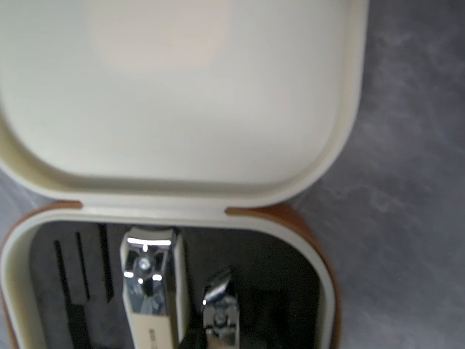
1. If the insert at <78, 280> slid into the small clipper at <221, 330>, which way would the small clipper at <221, 330> get knocked from the camera's view, left or right?
Right
2. If the frame stays fixed, which way must the picture move to put the insert at <78, 280> in the centre, left or right?
Right
